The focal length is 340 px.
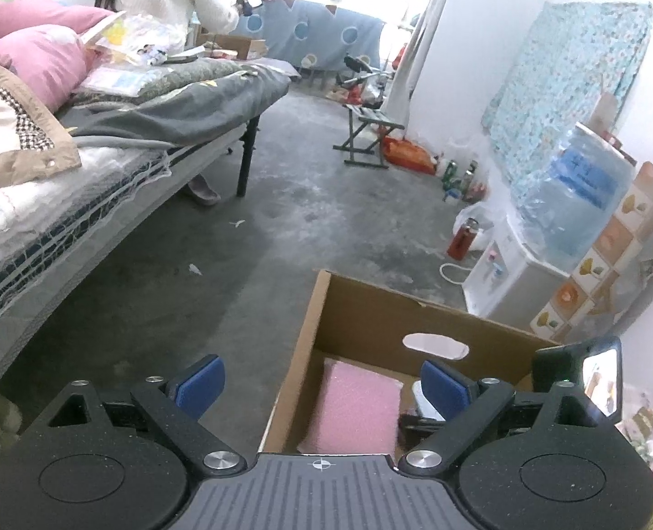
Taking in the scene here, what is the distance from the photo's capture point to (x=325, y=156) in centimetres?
186.1

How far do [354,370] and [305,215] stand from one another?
1.058 metres

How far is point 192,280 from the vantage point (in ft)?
3.016

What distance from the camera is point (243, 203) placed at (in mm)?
1291

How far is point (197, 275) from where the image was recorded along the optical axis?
36.90 inches

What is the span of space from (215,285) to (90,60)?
688mm

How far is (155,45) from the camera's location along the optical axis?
0.548 m

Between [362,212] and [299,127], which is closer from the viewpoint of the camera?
[362,212]

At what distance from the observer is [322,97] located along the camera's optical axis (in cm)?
295.5

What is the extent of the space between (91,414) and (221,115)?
720 mm

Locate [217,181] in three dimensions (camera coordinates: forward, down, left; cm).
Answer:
(135.9, -35.4, 45.7)

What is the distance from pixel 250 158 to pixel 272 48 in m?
2.693

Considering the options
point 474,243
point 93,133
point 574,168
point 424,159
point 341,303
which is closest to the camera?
point 341,303

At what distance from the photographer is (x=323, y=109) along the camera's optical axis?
2.672 m

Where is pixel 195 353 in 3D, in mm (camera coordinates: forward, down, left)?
(748, 208, 310)

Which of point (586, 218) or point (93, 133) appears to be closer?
point (93, 133)

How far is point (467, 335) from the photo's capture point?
32.1 centimetres

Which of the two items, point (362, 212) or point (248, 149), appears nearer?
point (248, 149)

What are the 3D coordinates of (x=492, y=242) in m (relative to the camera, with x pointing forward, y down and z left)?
(1.087, -0.084, -0.575)

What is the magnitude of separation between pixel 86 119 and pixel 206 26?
0.842 meters

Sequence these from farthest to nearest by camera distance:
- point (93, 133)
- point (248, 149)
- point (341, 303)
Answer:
1. point (248, 149)
2. point (93, 133)
3. point (341, 303)

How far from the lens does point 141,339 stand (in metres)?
0.724

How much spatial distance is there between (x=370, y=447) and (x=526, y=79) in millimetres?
2028
